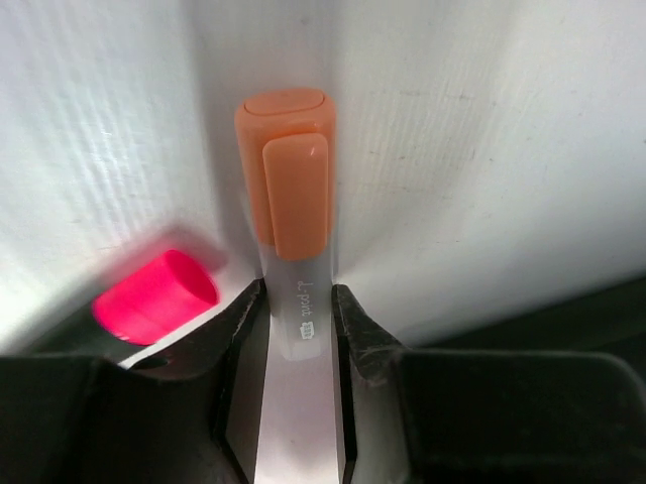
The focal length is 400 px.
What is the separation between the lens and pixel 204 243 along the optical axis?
0.433ft

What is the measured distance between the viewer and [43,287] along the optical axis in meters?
0.132

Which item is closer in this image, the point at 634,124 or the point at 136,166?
the point at 136,166

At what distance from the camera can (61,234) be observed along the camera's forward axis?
11.9 cm

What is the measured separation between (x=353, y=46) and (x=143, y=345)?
118mm

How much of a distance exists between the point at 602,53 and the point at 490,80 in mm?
34

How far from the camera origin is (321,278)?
0.129 m

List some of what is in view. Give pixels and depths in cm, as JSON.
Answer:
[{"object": "tenth pen", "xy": [296, 192], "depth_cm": 9.7}]

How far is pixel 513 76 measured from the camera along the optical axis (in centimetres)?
11.3

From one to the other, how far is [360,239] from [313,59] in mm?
66

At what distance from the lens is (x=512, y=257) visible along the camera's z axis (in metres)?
0.171

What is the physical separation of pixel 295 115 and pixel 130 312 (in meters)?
0.085

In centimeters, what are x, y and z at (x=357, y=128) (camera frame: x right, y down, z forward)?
(1.2, -3.4, 11.5)

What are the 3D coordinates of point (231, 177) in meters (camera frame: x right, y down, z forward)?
(-0.025, -0.020, 0.117)

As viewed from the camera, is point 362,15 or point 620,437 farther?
point 362,15

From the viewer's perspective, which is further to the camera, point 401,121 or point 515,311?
point 515,311

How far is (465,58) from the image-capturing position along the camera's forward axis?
10.7cm

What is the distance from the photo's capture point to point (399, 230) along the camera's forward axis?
0.479 feet
